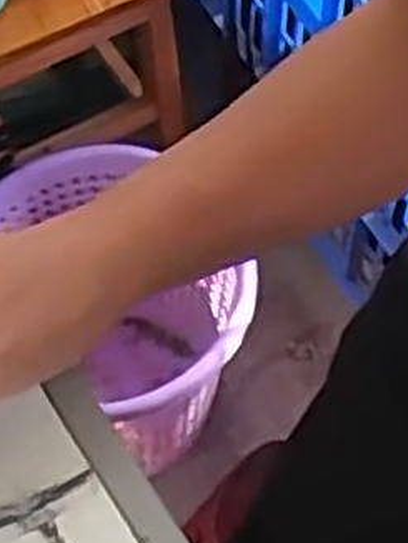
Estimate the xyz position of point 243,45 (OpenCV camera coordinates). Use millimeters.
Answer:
(39, -221, 1018)

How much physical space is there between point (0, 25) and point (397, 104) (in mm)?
538

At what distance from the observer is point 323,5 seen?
2.900ft

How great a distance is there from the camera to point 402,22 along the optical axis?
415 millimetres

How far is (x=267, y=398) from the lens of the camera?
3.828ft

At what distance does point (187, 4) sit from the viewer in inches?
44.64

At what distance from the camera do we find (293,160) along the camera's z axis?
0.396 m

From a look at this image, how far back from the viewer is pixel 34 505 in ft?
1.135

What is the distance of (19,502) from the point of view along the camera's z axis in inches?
13.64

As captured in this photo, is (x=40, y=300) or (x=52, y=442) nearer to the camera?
(x=40, y=300)

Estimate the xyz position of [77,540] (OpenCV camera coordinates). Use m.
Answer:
(-0.041, 0.087, 0.341)

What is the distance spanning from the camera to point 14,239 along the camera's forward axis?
341mm

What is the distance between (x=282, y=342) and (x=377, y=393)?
599 millimetres

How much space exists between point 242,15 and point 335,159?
0.620 meters

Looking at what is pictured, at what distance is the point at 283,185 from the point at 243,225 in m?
0.022

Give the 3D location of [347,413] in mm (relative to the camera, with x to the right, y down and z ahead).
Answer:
(77, 77, 572)

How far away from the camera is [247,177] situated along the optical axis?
384 mm

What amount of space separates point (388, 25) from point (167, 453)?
2.426 feet

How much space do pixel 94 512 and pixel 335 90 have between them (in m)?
0.182
